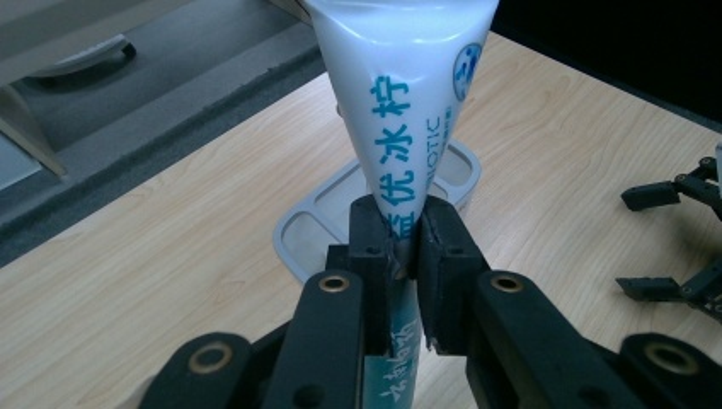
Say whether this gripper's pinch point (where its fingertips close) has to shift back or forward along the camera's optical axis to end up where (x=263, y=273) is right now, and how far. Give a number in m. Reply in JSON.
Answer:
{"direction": "forward", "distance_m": 0.236}

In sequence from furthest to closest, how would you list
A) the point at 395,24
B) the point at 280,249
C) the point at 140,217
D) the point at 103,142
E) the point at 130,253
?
the point at 103,142 > the point at 140,217 > the point at 130,253 > the point at 280,249 > the point at 395,24

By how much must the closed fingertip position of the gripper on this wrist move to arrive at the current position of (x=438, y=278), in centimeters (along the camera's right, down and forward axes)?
(0.7, 0.8, -3.6)

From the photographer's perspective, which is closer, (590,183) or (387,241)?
(387,241)

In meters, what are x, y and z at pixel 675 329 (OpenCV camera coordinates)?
(0.254, 0.101, 0.297)

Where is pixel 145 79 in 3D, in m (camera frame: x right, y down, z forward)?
(-0.898, -0.523, 1.527)

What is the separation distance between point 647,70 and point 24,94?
233.4 centimetres

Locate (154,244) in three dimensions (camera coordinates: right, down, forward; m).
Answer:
(-0.212, 0.041, 0.376)

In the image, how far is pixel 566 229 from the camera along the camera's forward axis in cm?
35.4

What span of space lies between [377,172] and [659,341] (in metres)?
0.058

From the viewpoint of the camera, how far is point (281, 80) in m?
1.469

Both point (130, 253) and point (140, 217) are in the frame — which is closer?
point (130, 253)

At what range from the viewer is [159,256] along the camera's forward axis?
367mm

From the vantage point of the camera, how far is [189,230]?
1.251 feet

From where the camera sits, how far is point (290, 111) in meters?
0.472

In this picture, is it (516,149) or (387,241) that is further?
(516,149)

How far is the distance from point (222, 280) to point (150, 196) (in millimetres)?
146

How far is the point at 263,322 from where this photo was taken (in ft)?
1.060

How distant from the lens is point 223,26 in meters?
1.718

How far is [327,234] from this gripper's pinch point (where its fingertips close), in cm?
13.7

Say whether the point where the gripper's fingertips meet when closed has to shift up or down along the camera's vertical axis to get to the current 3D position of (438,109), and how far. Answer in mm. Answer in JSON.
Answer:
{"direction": "up", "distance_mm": 26}

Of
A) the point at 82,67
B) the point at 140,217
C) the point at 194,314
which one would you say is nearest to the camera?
the point at 194,314

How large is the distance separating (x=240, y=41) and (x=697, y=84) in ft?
5.463

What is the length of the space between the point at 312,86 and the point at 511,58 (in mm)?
276

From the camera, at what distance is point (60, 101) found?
1.487 m

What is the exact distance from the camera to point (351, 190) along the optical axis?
0.277 m

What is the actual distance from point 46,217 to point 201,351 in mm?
1475
